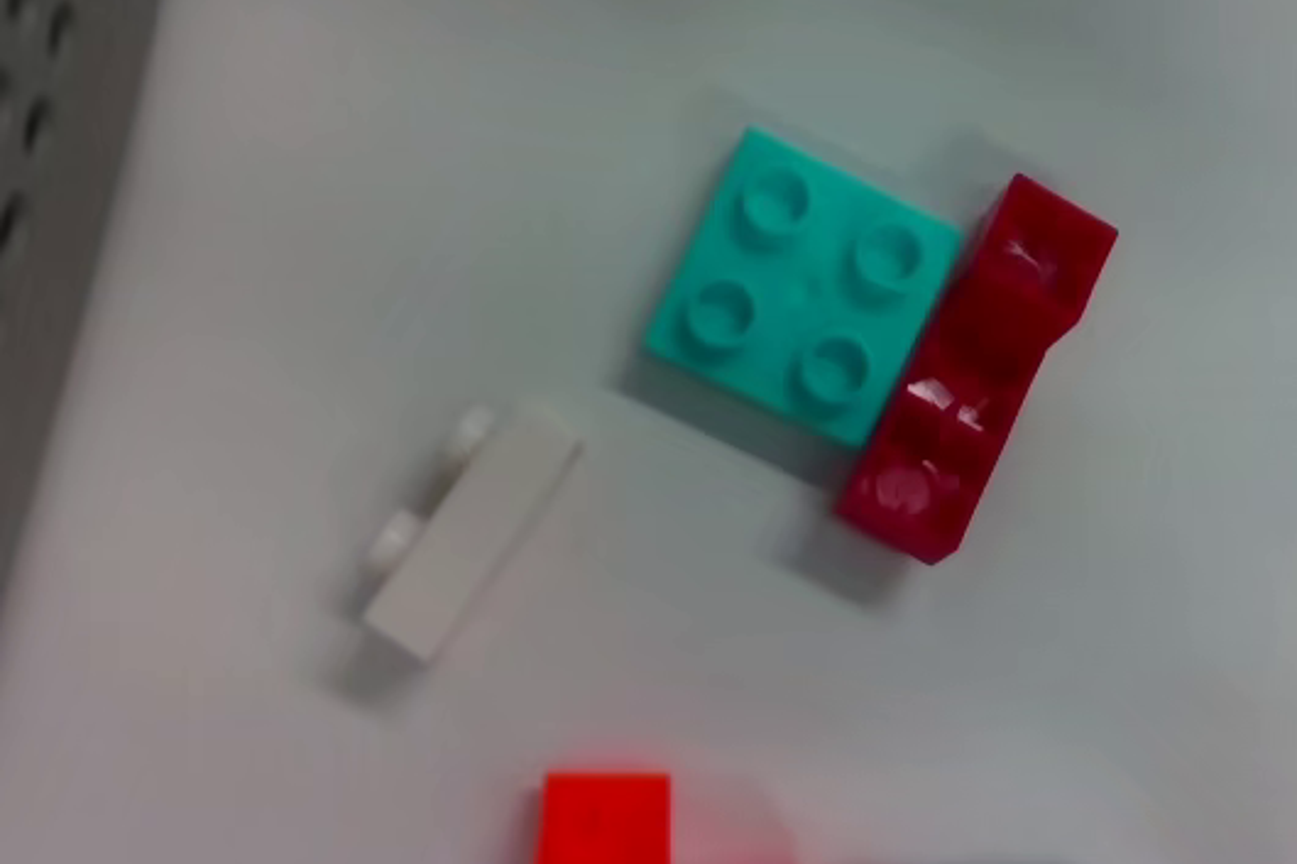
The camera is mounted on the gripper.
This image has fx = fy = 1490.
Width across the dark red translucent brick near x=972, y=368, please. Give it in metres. Something like 0.015 m.
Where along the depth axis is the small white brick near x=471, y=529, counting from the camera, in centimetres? Looks like 17.7 cm.
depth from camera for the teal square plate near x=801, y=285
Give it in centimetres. 18.7 cm, roughly.
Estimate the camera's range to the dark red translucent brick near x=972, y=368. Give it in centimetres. Estimated at 19.0 cm.
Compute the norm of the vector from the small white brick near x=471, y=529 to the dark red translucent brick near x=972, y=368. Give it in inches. Looks like 2.6 in.
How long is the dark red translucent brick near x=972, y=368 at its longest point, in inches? It measures roughly 2.0 in.
